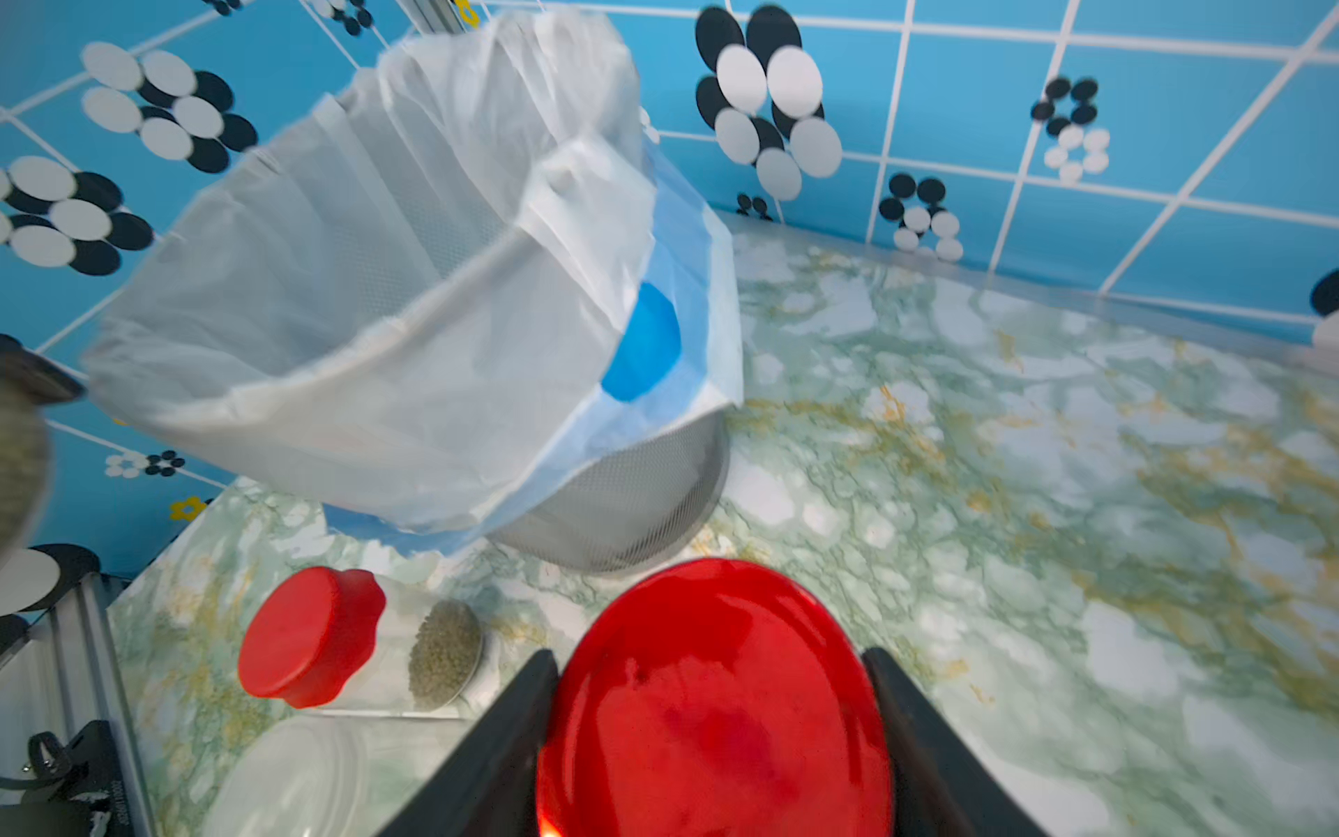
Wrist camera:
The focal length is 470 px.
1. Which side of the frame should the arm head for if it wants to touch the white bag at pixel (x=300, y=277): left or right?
left
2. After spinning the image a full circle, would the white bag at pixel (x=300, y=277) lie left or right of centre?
left
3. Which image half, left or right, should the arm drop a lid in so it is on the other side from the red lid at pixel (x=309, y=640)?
right
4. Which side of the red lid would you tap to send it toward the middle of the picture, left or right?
left
